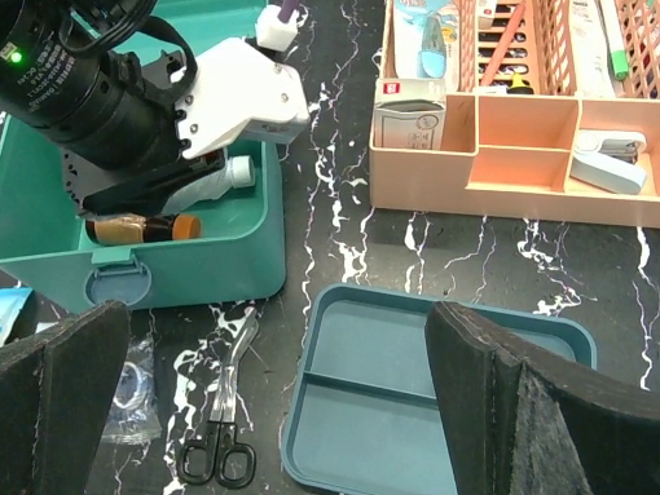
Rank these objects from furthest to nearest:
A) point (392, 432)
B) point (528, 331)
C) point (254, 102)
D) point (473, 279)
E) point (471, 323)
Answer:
1. point (473, 279)
2. point (528, 331)
3. point (392, 432)
4. point (254, 102)
5. point (471, 323)

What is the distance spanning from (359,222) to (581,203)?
7.47 inches

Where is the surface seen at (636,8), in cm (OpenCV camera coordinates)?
(30.2, -23.6, 51.6)

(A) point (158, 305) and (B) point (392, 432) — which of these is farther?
(A) point (158, 305)

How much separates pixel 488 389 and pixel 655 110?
1.342 ft

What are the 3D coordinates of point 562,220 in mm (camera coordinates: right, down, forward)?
(207, -24, 465)

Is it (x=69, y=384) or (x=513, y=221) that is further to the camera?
(x=513, y=221)

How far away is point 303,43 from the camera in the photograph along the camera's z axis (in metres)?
0.59

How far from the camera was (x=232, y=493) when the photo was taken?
14.91 inches

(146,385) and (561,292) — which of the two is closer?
(146,385)

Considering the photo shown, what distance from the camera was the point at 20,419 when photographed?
86mm

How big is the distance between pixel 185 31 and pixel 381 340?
14.64 inches

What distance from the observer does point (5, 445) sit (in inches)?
3.20

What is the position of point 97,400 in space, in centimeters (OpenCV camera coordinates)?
(-5.7, 3.7, 12.1)

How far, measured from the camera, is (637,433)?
61 mm

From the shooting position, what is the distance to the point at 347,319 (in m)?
0.43

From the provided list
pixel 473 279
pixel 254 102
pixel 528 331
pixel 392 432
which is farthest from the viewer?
pixel 473 279

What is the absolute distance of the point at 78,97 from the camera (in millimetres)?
242

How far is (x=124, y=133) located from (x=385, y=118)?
0.665 feet

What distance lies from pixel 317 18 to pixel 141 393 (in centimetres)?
46.7

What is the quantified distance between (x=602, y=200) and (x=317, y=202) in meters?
0.24

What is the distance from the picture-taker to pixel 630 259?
445mm

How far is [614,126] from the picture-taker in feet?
1.43
